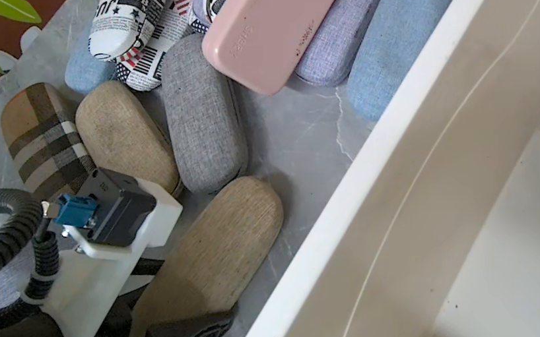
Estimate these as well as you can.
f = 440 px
camera distance the tan woven case @ (221, 241) minus the point at (92, 270) ... 85 millimeters.
camera distance the point at (98, 62) minus the point at (358, 188) ... 351 millimeters.
camera distance the point at (5, 8) minus the point at (103, 28) ... 201 millimeters.
depth to the point at (416, 319) ... 253 millimeters.
the point at (507, 322) distance to camera ... 265 millimeters.
